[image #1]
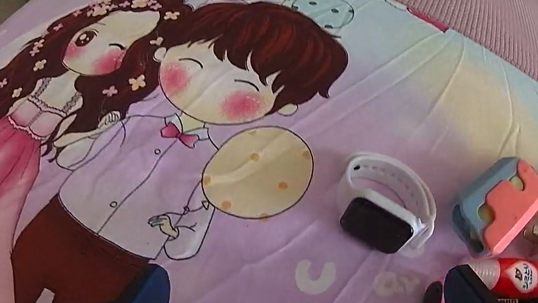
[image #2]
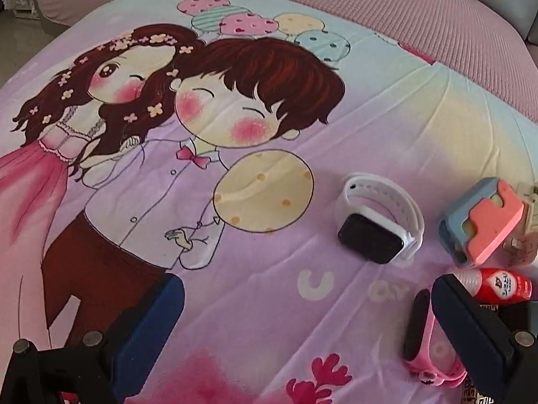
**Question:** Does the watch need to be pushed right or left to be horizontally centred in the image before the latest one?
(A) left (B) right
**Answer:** A

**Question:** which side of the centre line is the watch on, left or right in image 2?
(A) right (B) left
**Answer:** A

